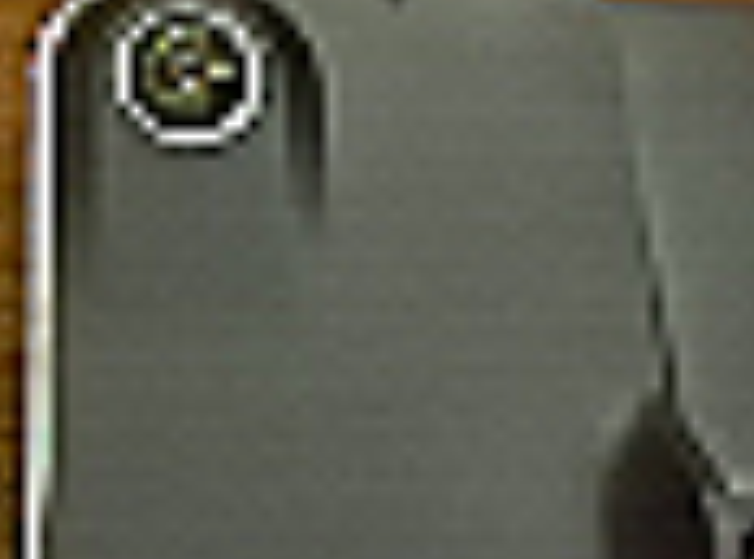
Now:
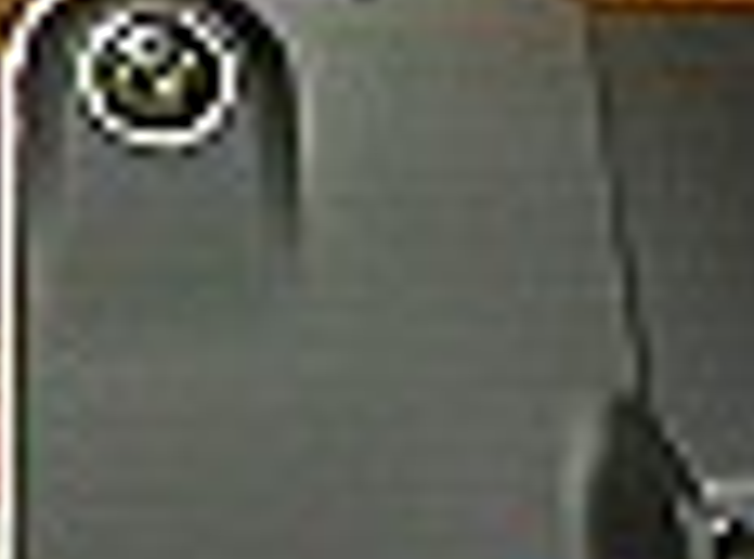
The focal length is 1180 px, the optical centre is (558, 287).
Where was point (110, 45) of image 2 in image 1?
moved
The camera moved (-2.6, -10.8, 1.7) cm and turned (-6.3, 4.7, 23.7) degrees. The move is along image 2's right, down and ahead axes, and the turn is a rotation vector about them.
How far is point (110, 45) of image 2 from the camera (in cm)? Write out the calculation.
Same point in image 1: it moved, so can't triangulate
Estimated depth ≈ 43.5 cm
